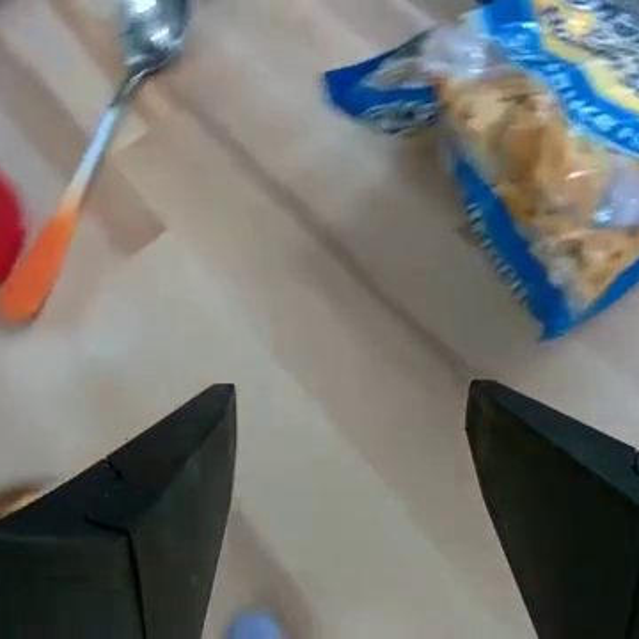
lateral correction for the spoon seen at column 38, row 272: Left 129 mm.
